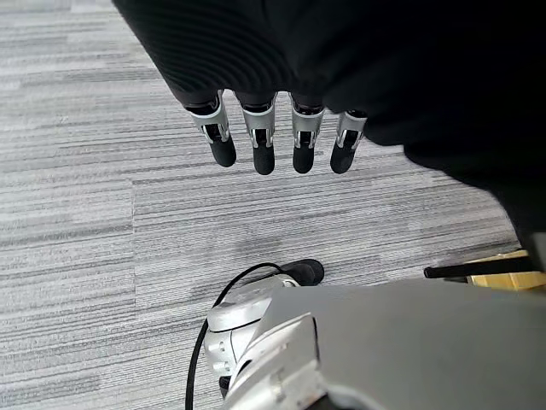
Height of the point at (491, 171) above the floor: 55.0cm
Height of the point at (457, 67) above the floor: 57.3cm
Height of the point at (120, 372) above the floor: 0.0cm
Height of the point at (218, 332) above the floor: 30.0cm
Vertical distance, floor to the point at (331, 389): 51.6cm
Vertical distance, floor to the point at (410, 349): 51.9cm
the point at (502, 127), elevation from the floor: 56.3cm
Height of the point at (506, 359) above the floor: 53.8cm
